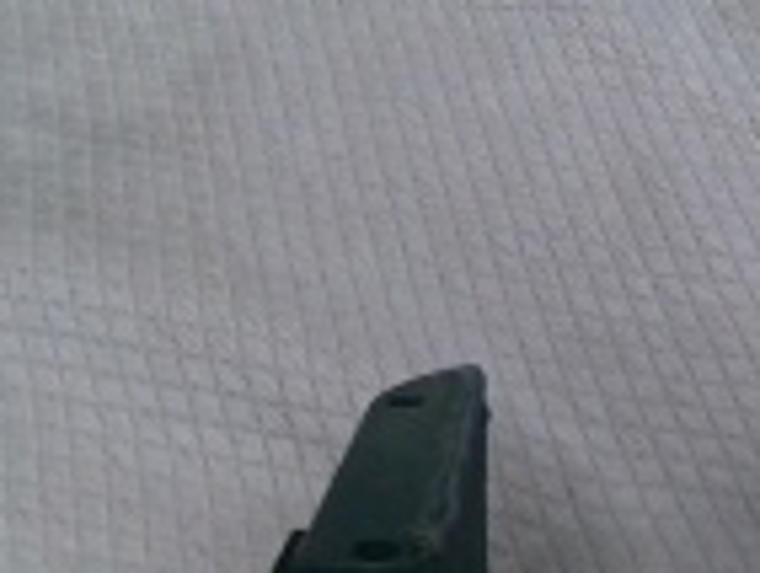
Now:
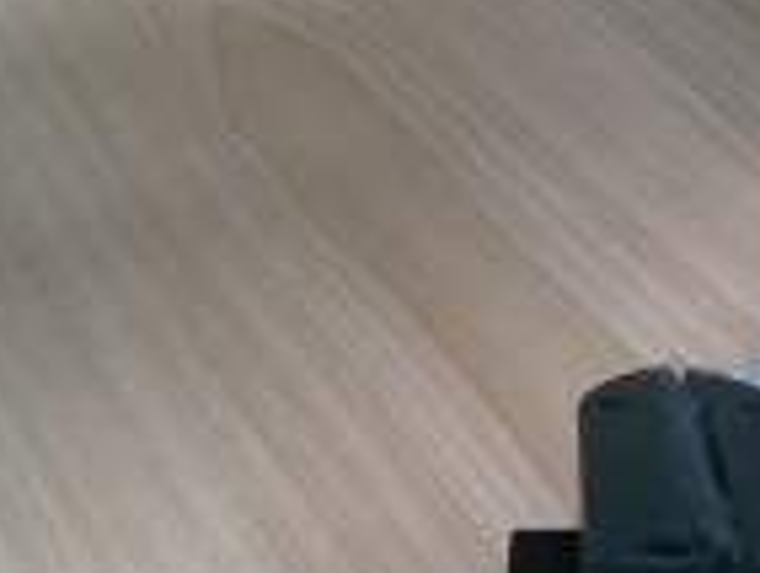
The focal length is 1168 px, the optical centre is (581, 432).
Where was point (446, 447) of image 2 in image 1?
out of view
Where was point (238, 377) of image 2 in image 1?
out of view
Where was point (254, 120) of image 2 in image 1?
out of view
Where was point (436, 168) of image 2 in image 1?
out of view
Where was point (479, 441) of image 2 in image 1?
out of view
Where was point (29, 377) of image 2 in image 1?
out of view
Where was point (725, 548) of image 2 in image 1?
on the gripper
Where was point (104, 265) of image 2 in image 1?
out of view
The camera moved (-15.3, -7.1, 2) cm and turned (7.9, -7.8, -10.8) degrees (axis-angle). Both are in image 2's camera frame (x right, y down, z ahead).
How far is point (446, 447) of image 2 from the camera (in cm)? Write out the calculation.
Match in image 1: out of view, so can't triangulate
Depth ≈ 15.6 cm
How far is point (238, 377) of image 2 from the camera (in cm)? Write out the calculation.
Match in image 1: out of view, so can't triangulate
Depth ≈ 16.3 cm
